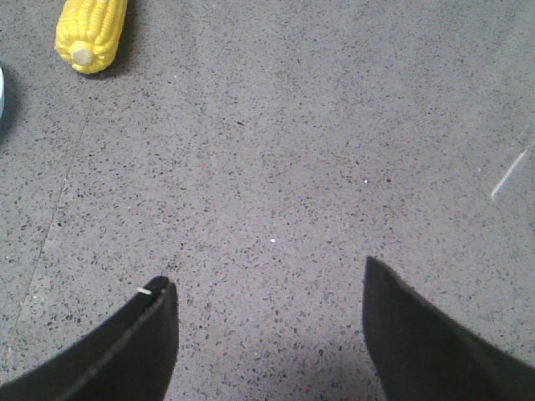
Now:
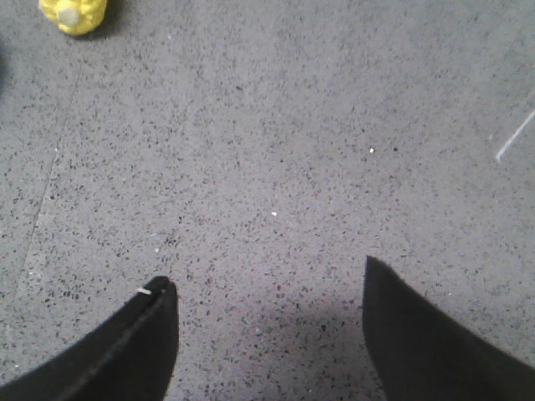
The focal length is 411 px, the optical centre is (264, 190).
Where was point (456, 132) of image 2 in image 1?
[446, 165]
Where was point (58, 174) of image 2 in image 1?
[66, 202]
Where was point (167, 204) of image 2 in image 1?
[170, 231]
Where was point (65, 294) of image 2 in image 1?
[68, 317]
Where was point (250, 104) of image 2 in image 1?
[250, 137]
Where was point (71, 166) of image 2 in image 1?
[79, 195]
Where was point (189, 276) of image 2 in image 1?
[189, 301]
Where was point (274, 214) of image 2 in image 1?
[273, 241]
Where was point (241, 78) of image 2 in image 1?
[242, 114]
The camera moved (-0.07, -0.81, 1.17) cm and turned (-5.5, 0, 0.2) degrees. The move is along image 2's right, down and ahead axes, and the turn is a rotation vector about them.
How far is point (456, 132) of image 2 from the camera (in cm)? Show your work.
Match in image 1: (446, 165)
Lens distortion: small
With the camera's turn undone = (446, 165) rotated by (5.5, 0, -0.2) degrees = (448, 124)
Shift in x = 448 - 456 = -8 px, too small to triangulate
Depth ≈ 30.6 cm
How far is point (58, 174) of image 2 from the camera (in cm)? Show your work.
Match in image 1: (66, 202)
Lens distortion: small
With the camera's turn undone = (66, 202) rotated by (5.5, 0, -0.2) degrees = (66, 163)
Shift in y = 163 - 174 = -11 px
Pixels from centre = 163 - 190 = -27 px
Depth = (focal length × move down - pixels from centre × move ahead) / shift = (411 × (-0.81) - (-27) × 1.17) / (-11) = (-332.91 - (-31.59)) / (-11) = -301.32 / (-11) = 27.4 cm
